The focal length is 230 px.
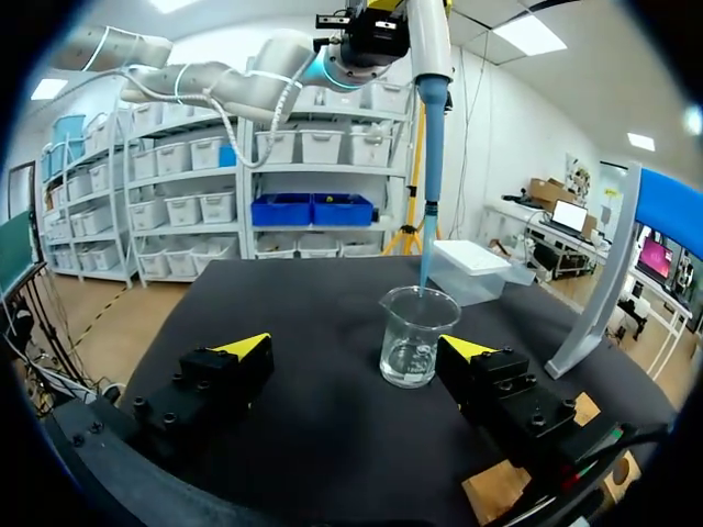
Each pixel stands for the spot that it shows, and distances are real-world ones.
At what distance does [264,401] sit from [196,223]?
182.4cm

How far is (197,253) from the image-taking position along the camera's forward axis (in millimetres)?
1503

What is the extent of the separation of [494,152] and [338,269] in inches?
107.92

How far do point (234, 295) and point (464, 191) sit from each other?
2.526 m

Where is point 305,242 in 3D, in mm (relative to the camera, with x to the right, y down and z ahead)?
(-407, -121, 1847)

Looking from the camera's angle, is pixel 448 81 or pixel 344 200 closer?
pixel 448 81

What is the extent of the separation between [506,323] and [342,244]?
1737 millimetres

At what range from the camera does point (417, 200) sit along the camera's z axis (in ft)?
7.243

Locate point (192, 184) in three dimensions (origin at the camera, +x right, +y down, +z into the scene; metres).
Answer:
(-1.559, -0.688, 1.733)

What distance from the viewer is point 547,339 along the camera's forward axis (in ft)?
0.769

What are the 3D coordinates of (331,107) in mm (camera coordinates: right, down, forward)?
(-169, -1014, 1326)

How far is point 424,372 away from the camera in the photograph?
18.1 cm

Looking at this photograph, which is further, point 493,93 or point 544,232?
point 493,93

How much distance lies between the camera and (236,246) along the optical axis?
175.7 cm

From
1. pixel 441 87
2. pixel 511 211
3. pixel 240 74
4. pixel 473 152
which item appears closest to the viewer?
pixel 441 87

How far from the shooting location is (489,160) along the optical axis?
221.6 cm

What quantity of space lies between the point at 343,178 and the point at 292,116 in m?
0.742

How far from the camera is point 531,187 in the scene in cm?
235.1

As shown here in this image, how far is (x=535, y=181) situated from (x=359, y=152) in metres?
2.441

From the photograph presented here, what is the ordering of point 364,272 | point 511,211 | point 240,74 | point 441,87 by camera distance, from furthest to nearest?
point 511,211
point 364,272
point 240,74
point 441,87

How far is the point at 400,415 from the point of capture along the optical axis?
163 mm

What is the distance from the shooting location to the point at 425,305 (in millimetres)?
188

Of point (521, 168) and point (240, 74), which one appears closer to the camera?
point (240, 74)
